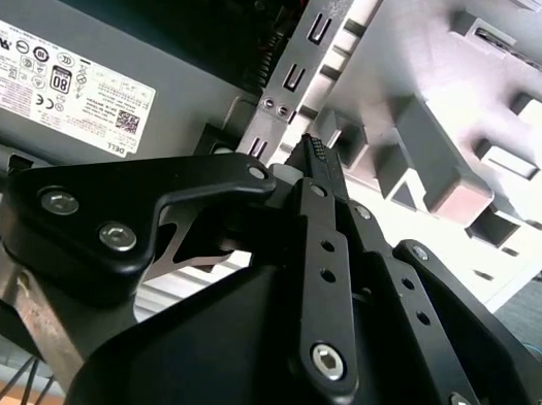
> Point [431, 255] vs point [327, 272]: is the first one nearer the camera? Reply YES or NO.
NO.
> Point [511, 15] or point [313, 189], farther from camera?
Point [511, 15].
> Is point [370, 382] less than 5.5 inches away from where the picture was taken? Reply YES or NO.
YES.
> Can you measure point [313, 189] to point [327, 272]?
About 1.6 inches.
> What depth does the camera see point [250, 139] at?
About 7.4 inches.
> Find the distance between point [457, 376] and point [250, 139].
About 5.3 inches.
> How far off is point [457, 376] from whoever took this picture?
About 2.9 inches.
